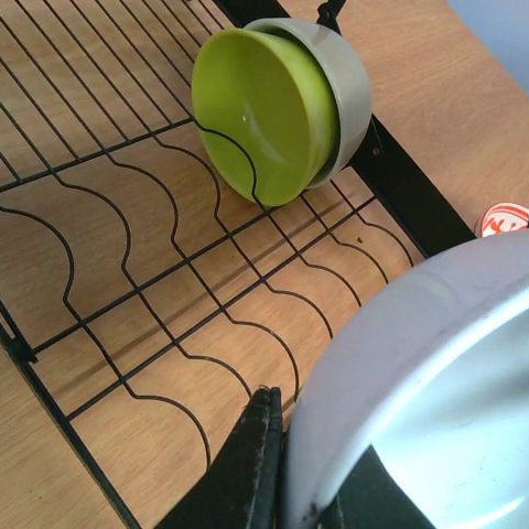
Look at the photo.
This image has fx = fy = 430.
Query: If the robot kept only the left half of the image, would the part of the white bowl located at [344, 68] still be visible?
Result: no
Query: If the camera panned right, would the white bowl located at [344, 68]'s distance from the centre of the view grow?
Result: no
